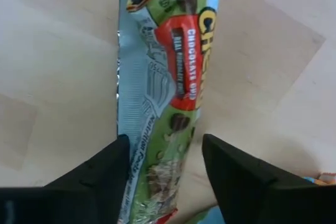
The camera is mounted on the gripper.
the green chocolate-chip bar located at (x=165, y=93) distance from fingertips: 4.1 cm
